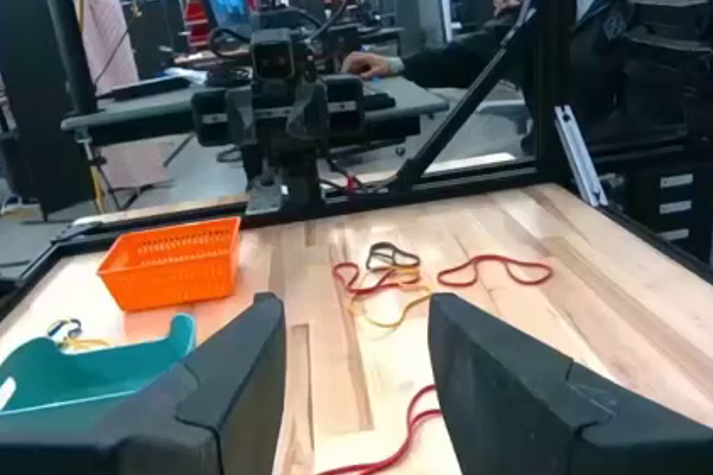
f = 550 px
Input: How far away along the pointing direction is the teal basket at (51, 382) from the gripper fingertips? (Unit: centimetres) Reply in plain English.
Output: 28.8 centimetres more.
Input: I need to line up with the teal basket at (51, 382). How far sideways? (Unit: centimetres) Reply in plain English.
Output: For the teal basket at (51, 382): 22.9 centimetres to the left.
Input: Find how much the teal basket at (51, 382) is above or below the end effector axis, per the wrist camera. (Unit: centimetres) Reply in plain English.
Output: Around 23.1 centimetres down, I think.
